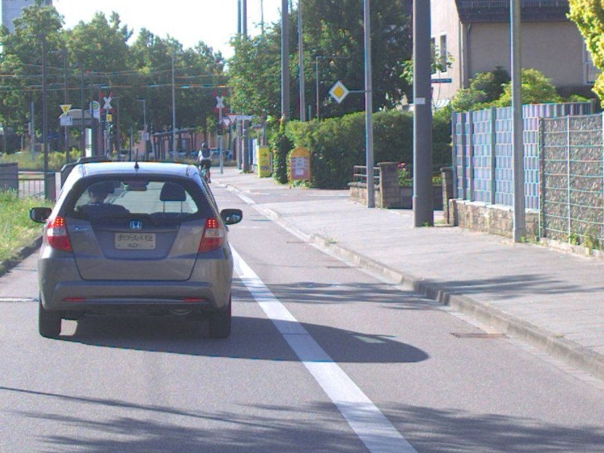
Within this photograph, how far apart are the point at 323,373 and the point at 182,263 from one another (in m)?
2.19

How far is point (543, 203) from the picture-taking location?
112 feet

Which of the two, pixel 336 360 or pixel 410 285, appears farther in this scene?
pixel 410 285

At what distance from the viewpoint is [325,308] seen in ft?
77.9

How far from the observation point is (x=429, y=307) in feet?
78.7

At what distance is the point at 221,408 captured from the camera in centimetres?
1445

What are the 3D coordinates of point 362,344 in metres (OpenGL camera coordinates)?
(0.52, -0.99, -19.32)

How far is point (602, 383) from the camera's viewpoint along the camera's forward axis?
16275mm

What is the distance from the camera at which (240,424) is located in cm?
1351

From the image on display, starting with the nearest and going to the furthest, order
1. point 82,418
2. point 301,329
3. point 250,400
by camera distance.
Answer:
point 82,418 < point 250,400 < point 301,329

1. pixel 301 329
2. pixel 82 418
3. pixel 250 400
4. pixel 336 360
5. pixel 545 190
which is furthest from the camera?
pixel 545 190

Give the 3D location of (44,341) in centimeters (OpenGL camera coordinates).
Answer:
(-218, -97, -1917)

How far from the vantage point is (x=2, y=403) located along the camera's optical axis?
14.5m

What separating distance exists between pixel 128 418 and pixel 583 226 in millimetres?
19393

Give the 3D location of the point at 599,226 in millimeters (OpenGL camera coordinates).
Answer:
(4073, 0, -31243)

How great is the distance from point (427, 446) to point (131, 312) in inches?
243

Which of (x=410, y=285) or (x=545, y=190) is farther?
(x=545, y=190)

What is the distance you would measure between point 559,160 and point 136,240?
54.5 ft

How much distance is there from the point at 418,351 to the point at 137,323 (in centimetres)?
235

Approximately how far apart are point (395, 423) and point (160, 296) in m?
5.05

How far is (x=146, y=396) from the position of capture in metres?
15.1

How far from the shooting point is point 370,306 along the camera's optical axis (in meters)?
24.4
